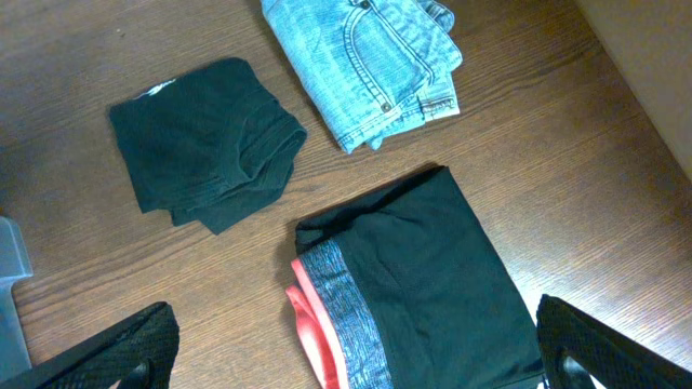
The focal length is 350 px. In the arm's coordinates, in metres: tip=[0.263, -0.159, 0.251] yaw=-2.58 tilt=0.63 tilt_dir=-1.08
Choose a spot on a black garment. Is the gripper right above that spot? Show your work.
Black garment: pixel (210, 136)
Going straight down, the gripper lands at: (330, 281)
Error right in the image ~ -0.118 m
Error up in the image ~ 0.134 m
Image right, in the arm's axes = (cos(yaw), sin(yaw)) = (cos(-2.58), sin(-2.58)) = (-0.846, -0.533)
Image up, in the arm's axes = (-sin(yaw), cos(yaw)) = (0.533, -0.846)
Move = error right * image right + error up * image up = -0.118 * (-0.846, -0.533) + 0.134 * (0.533, -0.846) = (0.171, -0.050) m
Target = tip + move = (0.263, -0.159) + (0.171, -0.050) = (0.434, -0.209) m
Length of the move = sqrt(0.171**2 + (-0.050)**2) = 0.178 m
Lined up (within 0.02 m)? 0.178 >= 0.02, so no
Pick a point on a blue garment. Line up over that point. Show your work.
Blue garment: pixel (373, 53)
Going straight down, the gripper lands at: (330, 281)
Error right in the image ~ 0.039 m
Error up in the image ~ 0.222 m
Image right, in the arm's axes = (cos(yaw), sin(yaw)) = (cos(-2.58), sin(-2.58)) = (-0.846, -0.533)
Image up, in the arm's axes = (-sin(yaw), cos(yaw)) = (0.533, -0.846)
Move = error right * image right + error up * image up = 0.039 * (-0.846, -0.533) + 0.222 * (0.533, -0.846) = (0.085, -0.209) m
Target = tip + move = (0.263, -0.159) + (0.085, -0.209) = (0.348, -0.368) m
Length of the move = sqrt(0.085**2 + (-0.209)**2) = 0.226 m
Lined up before the move (within 0.02 m)? 0.226 >= 0.02, so no
